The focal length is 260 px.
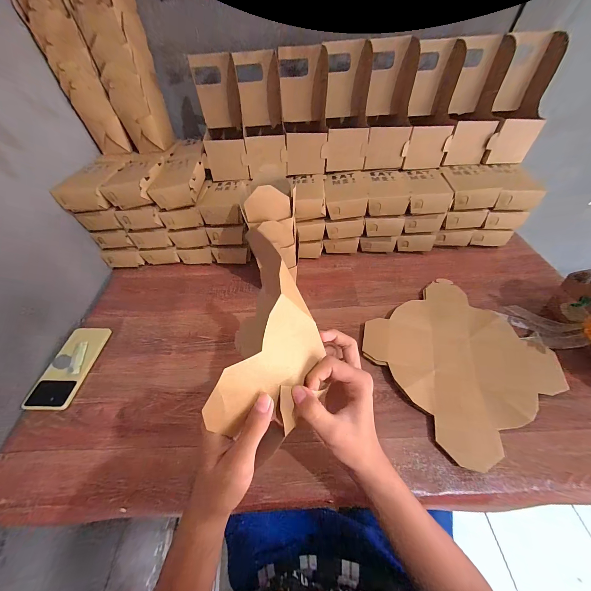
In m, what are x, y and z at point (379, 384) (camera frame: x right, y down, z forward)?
(0.144, 0.152, 0.451)

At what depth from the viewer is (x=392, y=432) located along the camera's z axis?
1.327ft

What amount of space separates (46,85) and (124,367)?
57.7cm

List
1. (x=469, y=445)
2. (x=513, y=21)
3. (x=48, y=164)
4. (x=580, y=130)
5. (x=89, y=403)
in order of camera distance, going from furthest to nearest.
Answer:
(x=580, y=130) > (x=513, y=21) > (x=48, y=164) > (x=89, y=403) > (x=469, y=445)

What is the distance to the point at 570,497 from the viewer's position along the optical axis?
34.5cm

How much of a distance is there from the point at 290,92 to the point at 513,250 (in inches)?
26.34

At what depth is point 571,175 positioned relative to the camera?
108.0 cm

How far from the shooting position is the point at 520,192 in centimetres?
55.0

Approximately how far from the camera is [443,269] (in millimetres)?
643

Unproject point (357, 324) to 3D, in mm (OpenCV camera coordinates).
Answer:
(124, 59, 532)

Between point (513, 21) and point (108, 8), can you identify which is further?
point (513, 21)

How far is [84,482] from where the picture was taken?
1.236 feet

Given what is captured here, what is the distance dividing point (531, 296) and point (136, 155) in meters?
0.975

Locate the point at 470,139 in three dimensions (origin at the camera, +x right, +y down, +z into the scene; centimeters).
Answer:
(39.9, -35.6, 60.2)

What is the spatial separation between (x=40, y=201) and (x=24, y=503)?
0.524 metres

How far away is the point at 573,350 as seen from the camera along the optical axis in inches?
18.46

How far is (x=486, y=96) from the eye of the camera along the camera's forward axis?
60.7cm

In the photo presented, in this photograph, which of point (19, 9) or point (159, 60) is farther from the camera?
point (159, 60)

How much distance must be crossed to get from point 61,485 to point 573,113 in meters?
1.888

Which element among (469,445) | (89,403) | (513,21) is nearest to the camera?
(469,445)

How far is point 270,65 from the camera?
0.565 m

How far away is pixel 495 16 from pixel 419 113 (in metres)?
0.240

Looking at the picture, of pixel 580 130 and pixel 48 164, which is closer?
pixel 48 164
